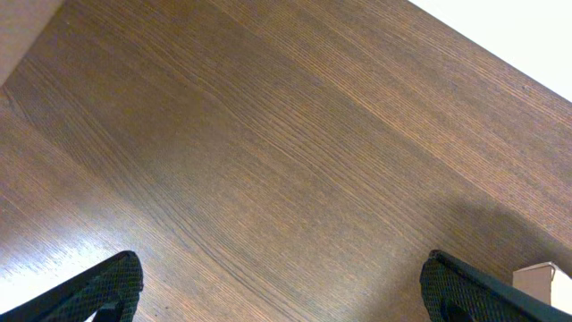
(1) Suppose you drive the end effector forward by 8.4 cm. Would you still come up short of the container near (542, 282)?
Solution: yep
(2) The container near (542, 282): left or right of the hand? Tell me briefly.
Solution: From what I can see, right.
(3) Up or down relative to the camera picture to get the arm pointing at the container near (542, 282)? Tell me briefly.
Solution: Down, in the camera frame.
